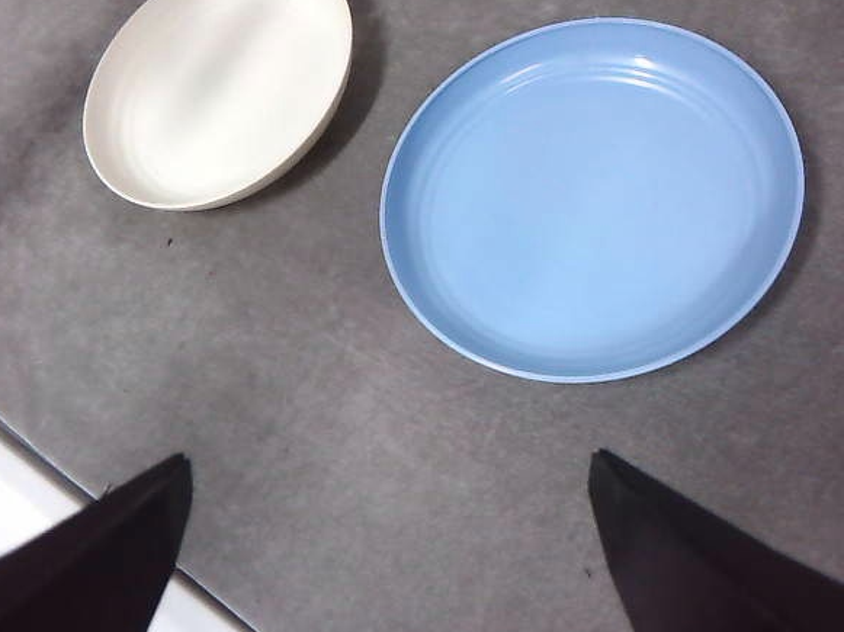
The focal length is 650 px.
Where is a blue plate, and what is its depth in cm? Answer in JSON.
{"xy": [593, 191], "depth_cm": 34.0}
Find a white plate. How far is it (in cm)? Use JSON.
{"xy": [215, 86], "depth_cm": 44.7}
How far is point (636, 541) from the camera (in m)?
0.102
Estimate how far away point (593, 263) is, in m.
0.328
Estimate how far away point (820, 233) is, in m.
0.301
